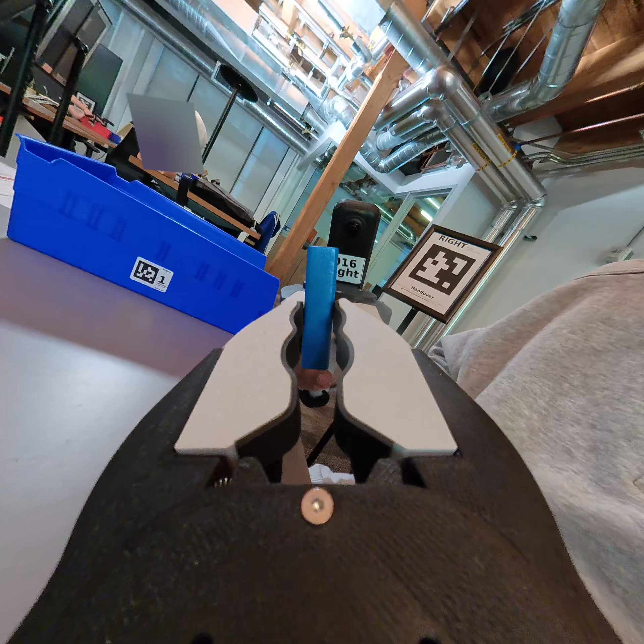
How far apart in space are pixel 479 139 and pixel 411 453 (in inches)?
121.98

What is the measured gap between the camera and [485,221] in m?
3.12

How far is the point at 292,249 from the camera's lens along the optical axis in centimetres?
292.5

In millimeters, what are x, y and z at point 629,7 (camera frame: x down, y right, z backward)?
(-2185, 2139, -1878)

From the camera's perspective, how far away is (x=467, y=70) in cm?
272.1

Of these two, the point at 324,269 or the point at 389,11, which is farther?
the point at 389,11

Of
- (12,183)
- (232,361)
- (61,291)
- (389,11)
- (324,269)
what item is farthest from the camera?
(389,11)

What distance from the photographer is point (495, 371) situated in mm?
317

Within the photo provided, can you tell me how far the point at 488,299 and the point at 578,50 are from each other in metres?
1.87

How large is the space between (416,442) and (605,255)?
310.6 cm

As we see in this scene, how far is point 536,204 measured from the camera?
260.9cm

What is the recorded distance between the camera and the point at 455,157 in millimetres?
3118

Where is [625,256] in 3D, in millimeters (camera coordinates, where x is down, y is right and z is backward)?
(-490, 2263, -2017)

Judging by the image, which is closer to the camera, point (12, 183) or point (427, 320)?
point (12, 183)

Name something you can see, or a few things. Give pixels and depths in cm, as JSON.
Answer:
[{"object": "blue rectangular block", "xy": [317, 306], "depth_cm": 12.9}, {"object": "blue bin", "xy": [139, 237], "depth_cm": 30.5}, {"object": "framed marker sign", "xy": [442, 271], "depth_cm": 88.7}]

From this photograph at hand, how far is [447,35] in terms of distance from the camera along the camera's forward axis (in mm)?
2458

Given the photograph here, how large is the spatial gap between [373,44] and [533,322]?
10.976 feet

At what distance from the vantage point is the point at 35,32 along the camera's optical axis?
2.403ft
